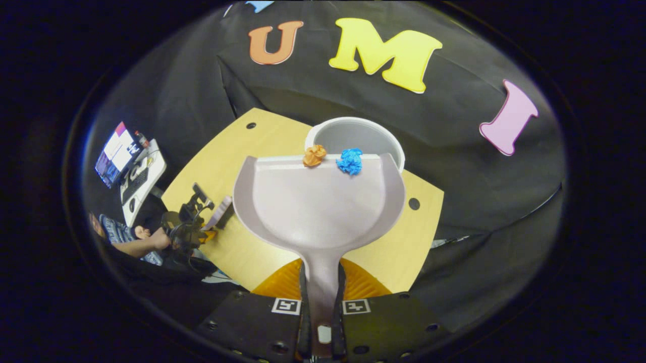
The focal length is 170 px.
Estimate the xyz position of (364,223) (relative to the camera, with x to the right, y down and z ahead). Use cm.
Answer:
(4.9, 3.2, 17.2)

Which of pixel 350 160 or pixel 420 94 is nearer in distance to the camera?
pixel 350 160

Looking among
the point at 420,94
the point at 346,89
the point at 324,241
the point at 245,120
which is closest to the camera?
the point at 324,241

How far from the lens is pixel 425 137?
424 millimetres

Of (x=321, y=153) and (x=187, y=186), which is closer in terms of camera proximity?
(x=321, y=153)

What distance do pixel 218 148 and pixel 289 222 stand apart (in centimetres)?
60.1

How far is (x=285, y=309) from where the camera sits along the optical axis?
0.063m

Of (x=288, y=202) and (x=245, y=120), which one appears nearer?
(x=288, y=202)

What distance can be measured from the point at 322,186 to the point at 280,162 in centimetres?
6.5

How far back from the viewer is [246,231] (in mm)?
434

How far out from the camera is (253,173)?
196 mm

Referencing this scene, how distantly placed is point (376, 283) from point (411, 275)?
15.11 inches

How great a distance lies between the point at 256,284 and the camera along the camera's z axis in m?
0.372

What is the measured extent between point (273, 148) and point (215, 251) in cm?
43.6

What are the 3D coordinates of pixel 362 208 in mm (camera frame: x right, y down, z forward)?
(47, 14, 180)

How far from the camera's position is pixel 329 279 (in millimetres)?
110

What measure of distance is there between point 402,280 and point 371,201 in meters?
0.346

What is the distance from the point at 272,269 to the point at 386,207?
1.184 feet

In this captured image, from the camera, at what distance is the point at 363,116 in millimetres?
492

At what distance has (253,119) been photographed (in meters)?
0.625

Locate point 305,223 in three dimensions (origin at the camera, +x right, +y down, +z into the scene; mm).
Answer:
(-15, 30, 172)

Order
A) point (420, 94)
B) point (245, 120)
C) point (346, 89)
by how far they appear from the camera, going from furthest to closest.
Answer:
point (245, 120)
point (346, 89)
point (420, 94)

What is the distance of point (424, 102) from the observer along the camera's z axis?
1.089 feet
